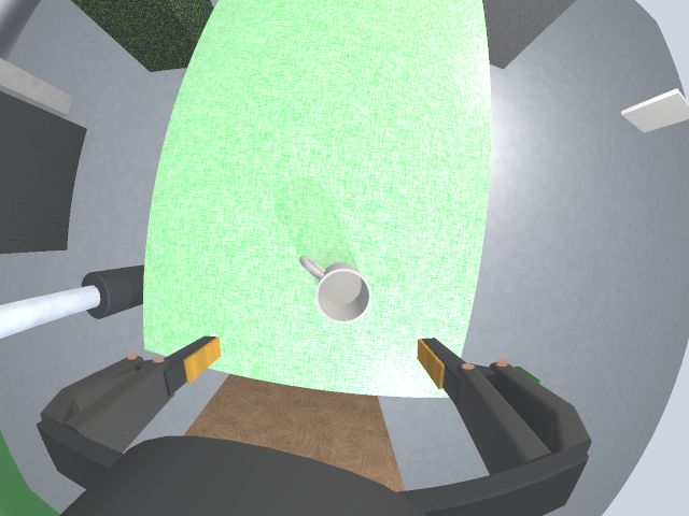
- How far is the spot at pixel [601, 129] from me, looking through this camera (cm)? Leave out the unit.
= 135.5
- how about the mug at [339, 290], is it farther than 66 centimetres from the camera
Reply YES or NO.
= NO.
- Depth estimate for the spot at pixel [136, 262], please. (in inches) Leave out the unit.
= 50.9
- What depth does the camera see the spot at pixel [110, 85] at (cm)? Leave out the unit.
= 121.0
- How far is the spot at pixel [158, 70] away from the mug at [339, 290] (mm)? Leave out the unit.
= 1817
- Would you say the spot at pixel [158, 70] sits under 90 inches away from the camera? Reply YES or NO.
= YES.
